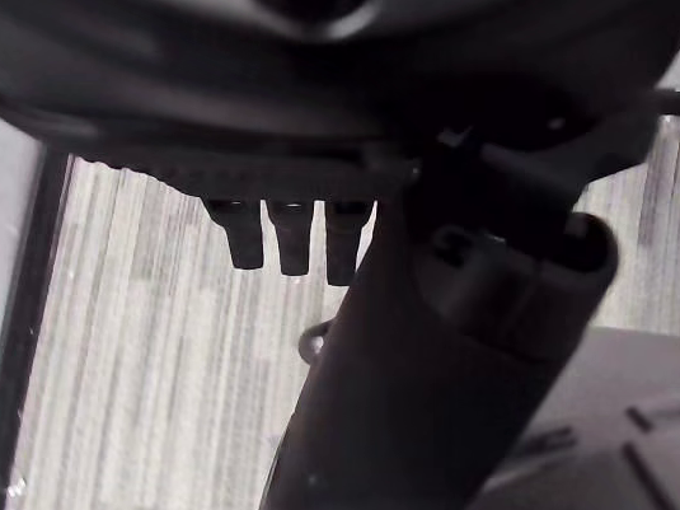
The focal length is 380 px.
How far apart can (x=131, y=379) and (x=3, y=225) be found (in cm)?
30.3

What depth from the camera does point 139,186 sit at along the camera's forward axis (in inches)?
26.62

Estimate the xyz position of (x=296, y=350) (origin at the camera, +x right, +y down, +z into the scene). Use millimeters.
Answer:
(-70, 152, 599)

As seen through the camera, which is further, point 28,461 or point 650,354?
point 28,461

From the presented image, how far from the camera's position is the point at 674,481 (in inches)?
4.11

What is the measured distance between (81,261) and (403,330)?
755mm

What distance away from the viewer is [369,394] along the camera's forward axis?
0.207ft

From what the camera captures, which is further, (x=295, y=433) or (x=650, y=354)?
(x=650, y=354)

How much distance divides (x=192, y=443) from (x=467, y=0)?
68.0 centimetres

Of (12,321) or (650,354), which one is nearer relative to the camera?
(650,354)

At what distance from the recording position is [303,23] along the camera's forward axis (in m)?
0.038

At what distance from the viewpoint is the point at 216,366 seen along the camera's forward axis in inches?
23.85

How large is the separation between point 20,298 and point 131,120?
2.465ft

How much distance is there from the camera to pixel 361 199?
0.067m

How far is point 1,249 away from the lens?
0.587m

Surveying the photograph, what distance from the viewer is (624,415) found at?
126mm

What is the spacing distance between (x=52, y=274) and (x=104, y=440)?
297 mm

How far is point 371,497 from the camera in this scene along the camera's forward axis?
0.216 feet

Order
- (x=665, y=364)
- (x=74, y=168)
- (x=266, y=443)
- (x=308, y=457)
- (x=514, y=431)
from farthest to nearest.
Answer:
(x=74, y=168) > (x=266, y=443) > (x=665, y=364) > (x=308, y=457) > (x=514, y=431)

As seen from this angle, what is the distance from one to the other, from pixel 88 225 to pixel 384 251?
758mm

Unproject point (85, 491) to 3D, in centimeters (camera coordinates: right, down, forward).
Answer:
(-41.1, 38.1, 58.6)

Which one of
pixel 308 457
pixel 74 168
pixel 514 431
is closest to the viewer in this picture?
pixel 514 431

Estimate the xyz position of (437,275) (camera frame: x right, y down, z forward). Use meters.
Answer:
(0.013, 0.003, 0.050)
